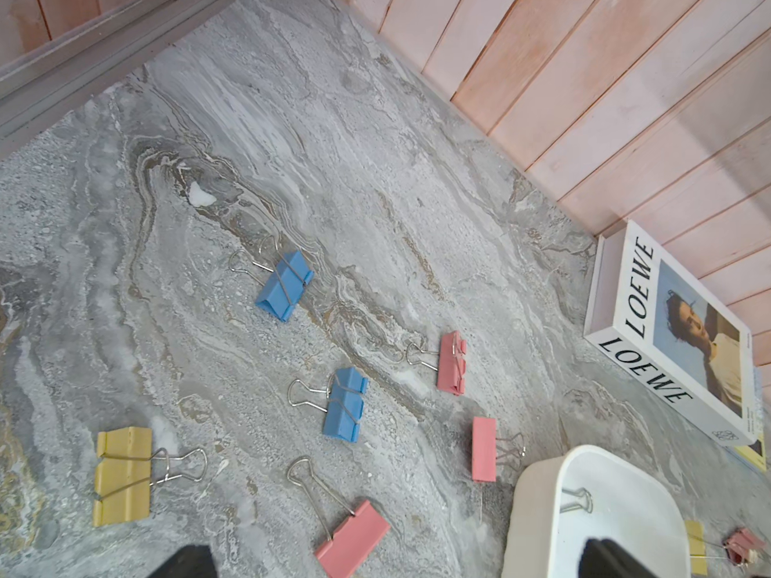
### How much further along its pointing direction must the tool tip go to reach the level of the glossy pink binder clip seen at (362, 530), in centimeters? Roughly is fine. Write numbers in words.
Thirteen centimetres.

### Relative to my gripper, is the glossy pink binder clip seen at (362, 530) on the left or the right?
Left.

